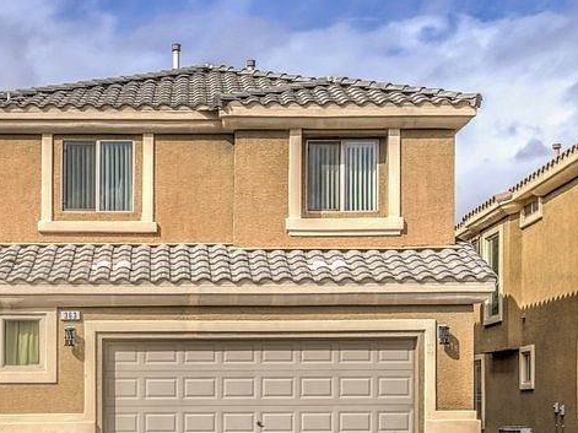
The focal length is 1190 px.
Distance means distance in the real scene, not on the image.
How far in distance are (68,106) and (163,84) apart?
2976 mm

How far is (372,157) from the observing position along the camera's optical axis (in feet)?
69.0

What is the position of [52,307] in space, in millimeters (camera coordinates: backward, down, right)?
(-18914, 1457, -3797)

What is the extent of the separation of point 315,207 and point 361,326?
2.59 m

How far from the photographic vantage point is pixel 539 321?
26.7 m

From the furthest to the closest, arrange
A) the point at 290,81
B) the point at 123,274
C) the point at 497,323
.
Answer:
the point at 497,323, the point at 290,81, the point at 123,274

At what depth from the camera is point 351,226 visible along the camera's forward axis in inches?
822

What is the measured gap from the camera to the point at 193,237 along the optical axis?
69.1 feet

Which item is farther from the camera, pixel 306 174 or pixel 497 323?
pixel 497 323

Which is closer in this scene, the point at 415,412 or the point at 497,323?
the point at 415,412

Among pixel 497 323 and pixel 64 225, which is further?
pixel 497 323

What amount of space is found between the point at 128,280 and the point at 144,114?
332 centimetres

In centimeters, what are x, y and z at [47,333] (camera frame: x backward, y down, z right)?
(-1890, 187, -388)

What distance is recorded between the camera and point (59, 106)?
67.4 ft

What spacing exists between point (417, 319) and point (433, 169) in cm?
292

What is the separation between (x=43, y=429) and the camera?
18682 mm

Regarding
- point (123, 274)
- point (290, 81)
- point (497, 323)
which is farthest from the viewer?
point (497, 323)

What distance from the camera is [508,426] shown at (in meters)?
28.7

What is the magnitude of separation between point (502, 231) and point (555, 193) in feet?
13.0

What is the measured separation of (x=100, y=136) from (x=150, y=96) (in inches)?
54.1

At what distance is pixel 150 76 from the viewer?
23.4m

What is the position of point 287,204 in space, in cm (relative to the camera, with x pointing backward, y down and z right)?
(-2082, -21, -3)

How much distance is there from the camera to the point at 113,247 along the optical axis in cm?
2067
